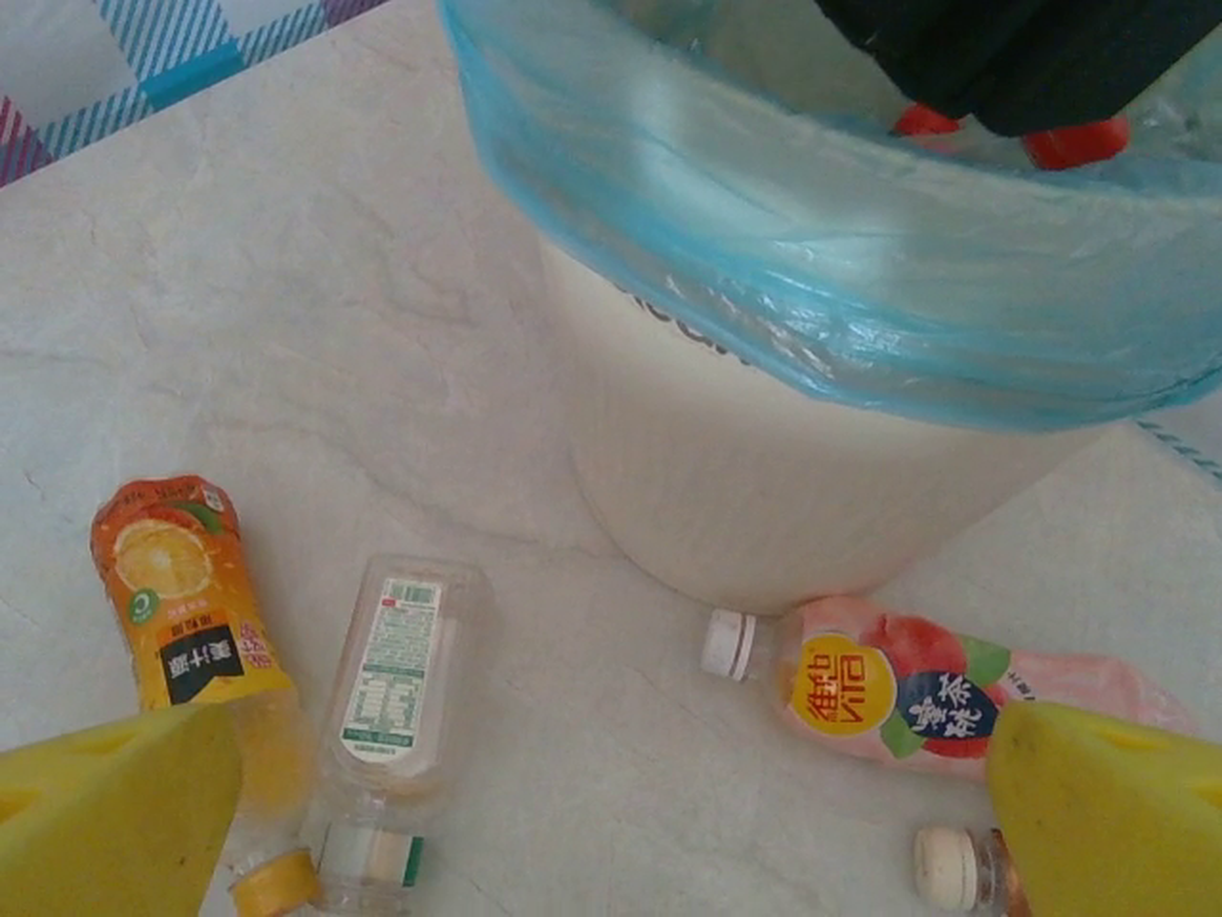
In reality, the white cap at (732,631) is 2 centimeters wide.
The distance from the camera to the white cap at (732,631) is 34 centimeters.
